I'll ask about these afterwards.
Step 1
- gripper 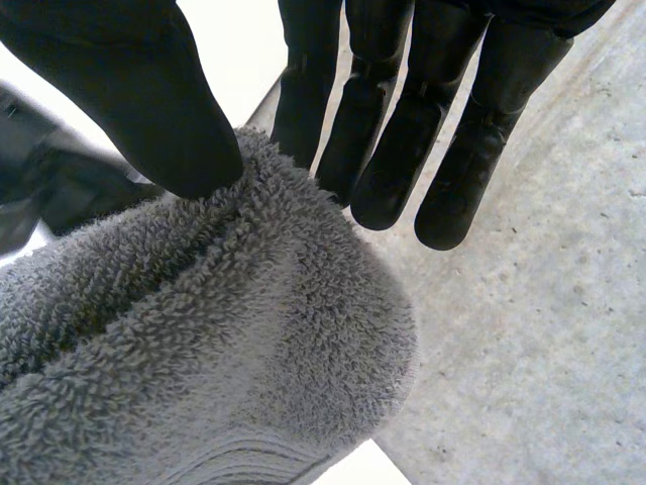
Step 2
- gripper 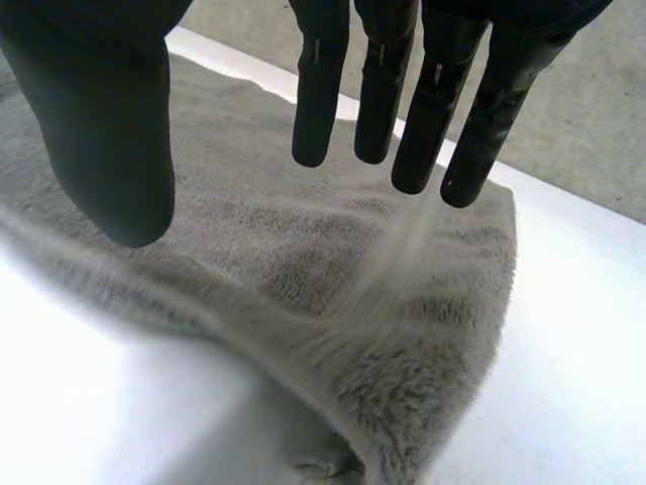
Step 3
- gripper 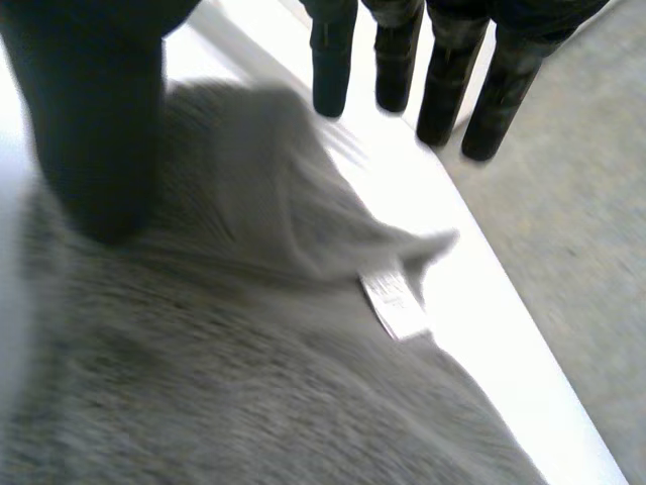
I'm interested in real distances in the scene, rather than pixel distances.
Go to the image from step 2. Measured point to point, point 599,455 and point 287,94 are 58 centimeters apart.
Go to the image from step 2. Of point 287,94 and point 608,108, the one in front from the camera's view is point 608,108.
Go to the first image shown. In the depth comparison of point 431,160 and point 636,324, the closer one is point 636,324.
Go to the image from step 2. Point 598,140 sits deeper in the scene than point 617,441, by 24 centimeters.
